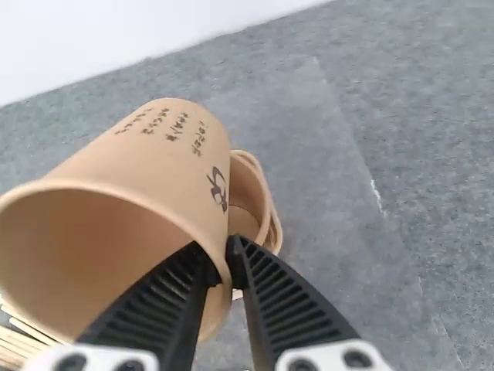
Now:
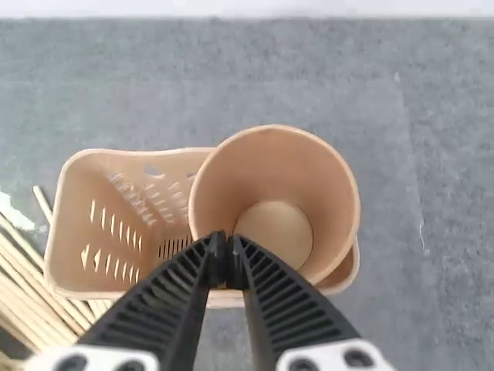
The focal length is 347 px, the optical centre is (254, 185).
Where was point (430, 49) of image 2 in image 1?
[341, 26]
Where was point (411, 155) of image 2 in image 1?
[347, 123]
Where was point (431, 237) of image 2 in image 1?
[383, 188]
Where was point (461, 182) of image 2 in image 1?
[400, 131]
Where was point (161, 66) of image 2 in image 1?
[111, 115]
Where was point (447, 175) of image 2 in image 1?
[383, 130]
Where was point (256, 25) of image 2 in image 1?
[184, 53]
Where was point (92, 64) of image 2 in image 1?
[52, 132]
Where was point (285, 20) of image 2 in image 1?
[208, 42]
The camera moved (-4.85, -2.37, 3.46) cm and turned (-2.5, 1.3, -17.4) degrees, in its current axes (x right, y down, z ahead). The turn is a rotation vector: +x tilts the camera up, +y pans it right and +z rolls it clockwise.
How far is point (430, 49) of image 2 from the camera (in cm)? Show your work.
In image 1: (341, 26)
Lens distortion: small
Without the rotation = (341, 26) rotated by (2.5, -1.3, 17.4) degrees = (381, 42)
Shift in x = 381 − 430 = -49 px
Pixels from centre = 381 − 254 = 127 px
Depth = (focal length × move right − pixels from centre × move ahead) ÷ shift = (347 × (-4.85) − 127 × 3.46) ÷ (-49) = (-1682.95 − 439.42) ÷ (-49) = -2122.37 ÷ (-49) = 43.3 cm
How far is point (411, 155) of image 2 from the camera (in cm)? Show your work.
In image 1: (347, 123)
Lens distortion: small
Without the rotation = (347, 123) rotated by (2.5, -1.3, 17.4) degrees = (356, 138)
Shift in x = 356 − 411 = -55 px
Pixels from centre = 356 − 254 = 102 px
Depth = (focal length × move right − pixels from centre × move ahead) ÷ shift = (347 × (-4.85) − 102 × 3.46) ÷ (-55) = (-1682.95 − 352.92) ÷ (-55) = -2035.87 ÷ (-55) = 37.0 cm
